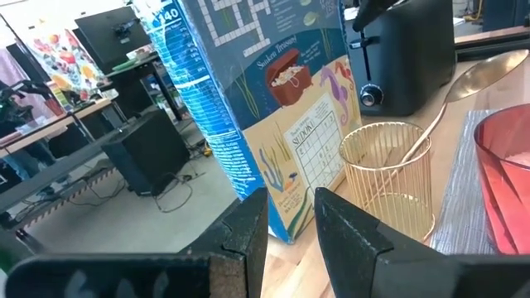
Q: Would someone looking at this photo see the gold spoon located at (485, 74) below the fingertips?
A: nope
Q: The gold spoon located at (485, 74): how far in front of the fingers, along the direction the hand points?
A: around 0.093 m
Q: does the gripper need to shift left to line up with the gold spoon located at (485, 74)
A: nope
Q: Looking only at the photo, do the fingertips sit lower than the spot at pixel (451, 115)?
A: yep
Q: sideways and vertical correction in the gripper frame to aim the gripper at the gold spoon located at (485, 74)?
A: 0.139 m to the right, then 0.043 m up
